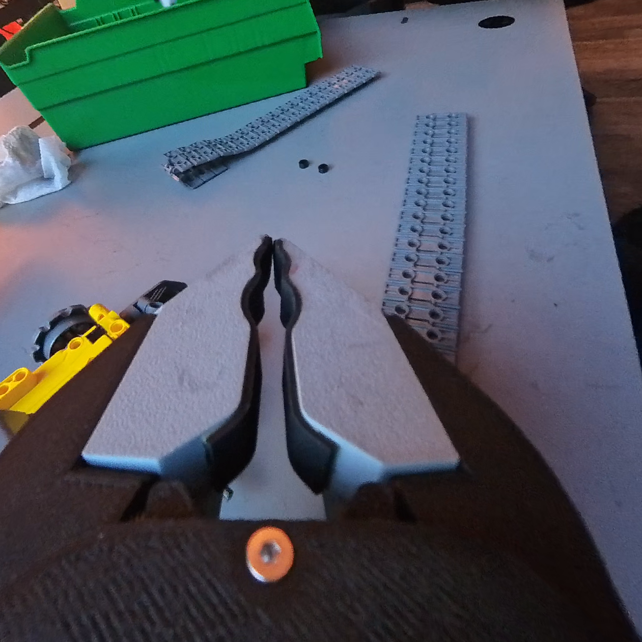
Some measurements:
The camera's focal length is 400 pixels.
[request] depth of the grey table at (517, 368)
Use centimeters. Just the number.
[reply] 19.1
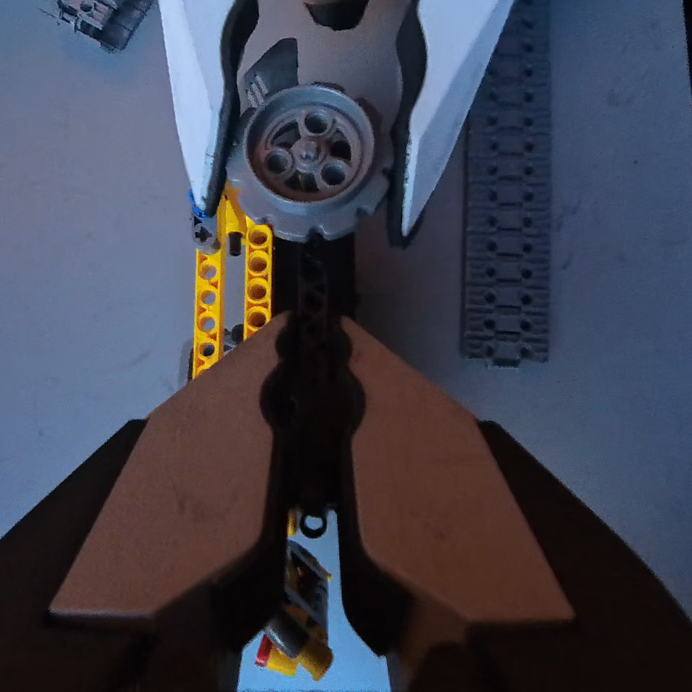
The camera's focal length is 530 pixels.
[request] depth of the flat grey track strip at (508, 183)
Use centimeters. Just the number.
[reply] 25.8
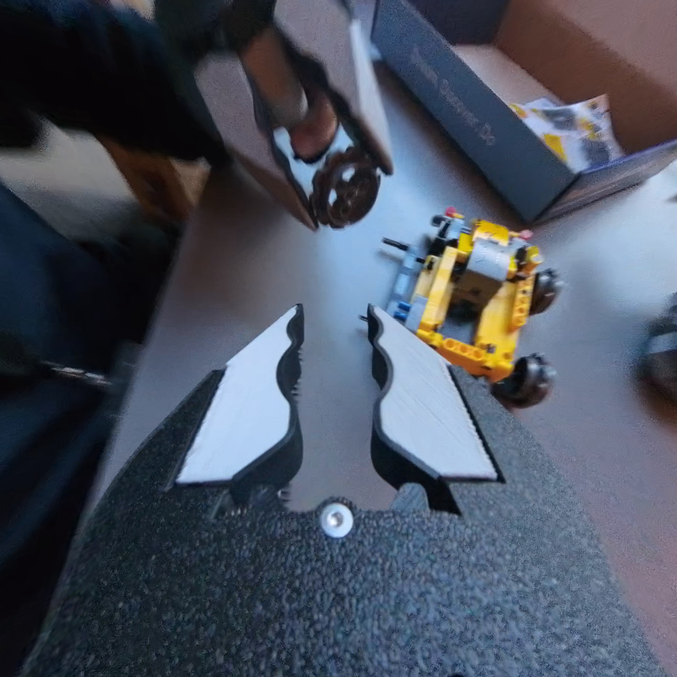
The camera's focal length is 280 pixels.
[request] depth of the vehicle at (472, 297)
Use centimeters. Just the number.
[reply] 19.1
